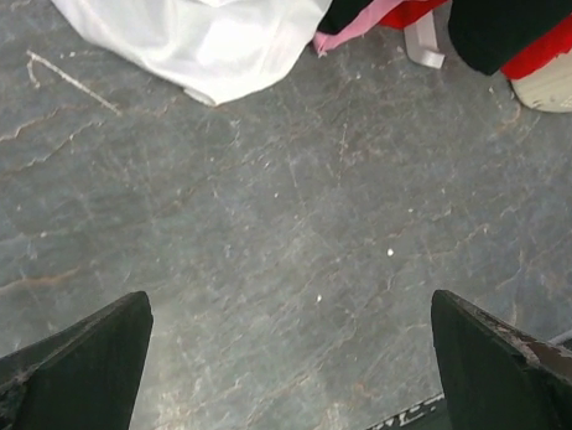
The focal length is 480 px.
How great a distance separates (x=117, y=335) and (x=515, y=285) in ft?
1.839

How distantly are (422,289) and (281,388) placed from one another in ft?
0.616

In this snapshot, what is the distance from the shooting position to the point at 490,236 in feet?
1.849

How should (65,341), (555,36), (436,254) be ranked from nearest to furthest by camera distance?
(65,341)
(555,36)
(436,254)

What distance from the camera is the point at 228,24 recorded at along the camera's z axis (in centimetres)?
37.9

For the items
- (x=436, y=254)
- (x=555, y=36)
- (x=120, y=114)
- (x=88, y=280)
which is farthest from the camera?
(x=436, y=254)

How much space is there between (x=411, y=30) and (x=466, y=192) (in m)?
0.190

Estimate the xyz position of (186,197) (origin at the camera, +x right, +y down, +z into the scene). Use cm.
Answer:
(-7.6, -1.3, 37.1)

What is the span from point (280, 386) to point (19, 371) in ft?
1.059

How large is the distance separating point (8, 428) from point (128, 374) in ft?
0.172

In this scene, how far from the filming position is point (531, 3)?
323 mm

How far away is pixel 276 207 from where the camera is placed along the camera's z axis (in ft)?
1.353

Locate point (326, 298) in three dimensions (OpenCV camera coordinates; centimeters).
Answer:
(3.5, 7.3, 42.3)

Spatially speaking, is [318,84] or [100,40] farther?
[318,84]

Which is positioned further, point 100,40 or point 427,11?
point 427,11

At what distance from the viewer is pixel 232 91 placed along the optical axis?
1.275 ft

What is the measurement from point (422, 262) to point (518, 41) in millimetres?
230

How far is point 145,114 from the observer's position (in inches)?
14.39

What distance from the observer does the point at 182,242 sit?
0.363m

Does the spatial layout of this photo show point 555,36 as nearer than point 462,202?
Yes

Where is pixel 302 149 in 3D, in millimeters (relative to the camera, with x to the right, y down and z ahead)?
(15, -59, 438)

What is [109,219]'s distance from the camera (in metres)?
0.338

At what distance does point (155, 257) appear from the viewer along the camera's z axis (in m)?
0.350
